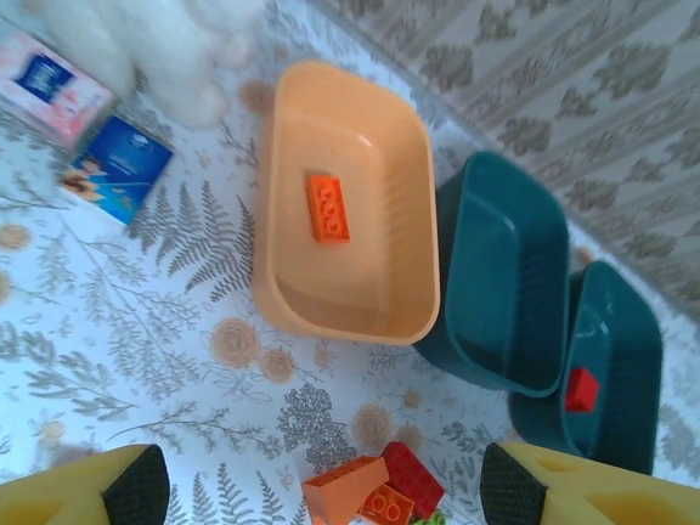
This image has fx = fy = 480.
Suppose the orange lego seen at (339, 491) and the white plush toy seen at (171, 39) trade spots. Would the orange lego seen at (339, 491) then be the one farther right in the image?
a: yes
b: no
b: no
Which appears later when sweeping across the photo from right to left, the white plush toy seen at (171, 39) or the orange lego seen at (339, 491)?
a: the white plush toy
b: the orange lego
a: the white plush toy
